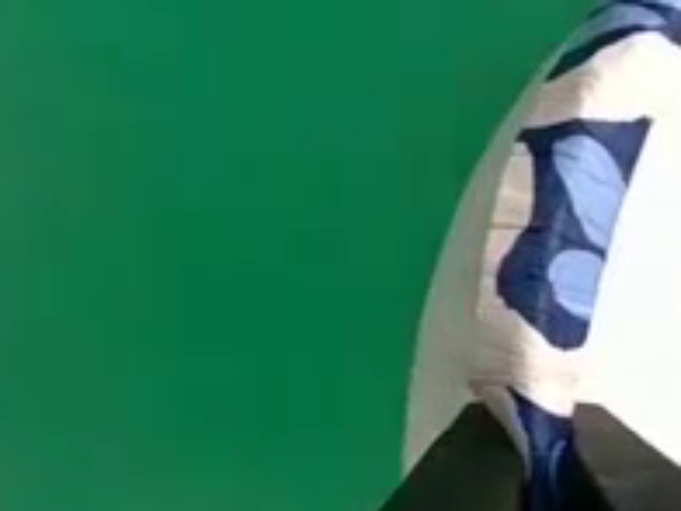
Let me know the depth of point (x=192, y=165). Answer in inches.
about 12.6 in
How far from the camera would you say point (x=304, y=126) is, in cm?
about 32.9 cm
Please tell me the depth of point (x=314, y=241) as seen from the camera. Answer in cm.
about 32.7 cm
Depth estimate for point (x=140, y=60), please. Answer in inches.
about 12.6 in
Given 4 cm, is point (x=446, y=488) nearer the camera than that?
no
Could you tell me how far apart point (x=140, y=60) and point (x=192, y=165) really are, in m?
about 0.032 m
